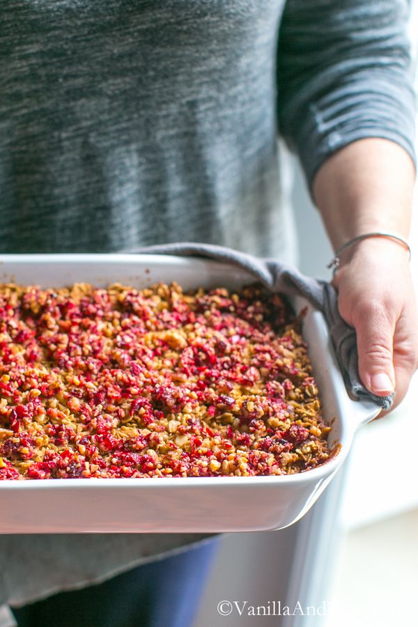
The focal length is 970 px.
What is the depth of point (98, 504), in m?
0.617
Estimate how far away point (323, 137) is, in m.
0.806
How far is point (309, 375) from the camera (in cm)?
71.2
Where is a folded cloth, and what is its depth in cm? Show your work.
Pixel: (290, 285)
Endpoints: (148, 246), (392, 392)
Size in pixels = √((392 − 148)² + (392 − 246)²) = 284 px
True size ≈ 21.5 cm
Distance = focal length × true size / size in pixels = 970 × 21.5 / 284 = 73.4 cm
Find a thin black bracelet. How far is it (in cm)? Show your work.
Pixel: (364, 237)
Endpoints: (327, 265), (403, 237)
Size in pixels = √((403 − 327)² + (265 − 237)²) = 81 px
True size ≈ 6.3 cm
Distance = focal length × true size / size in pixels = 970 × 6.3 / 81 = 75.4 cm
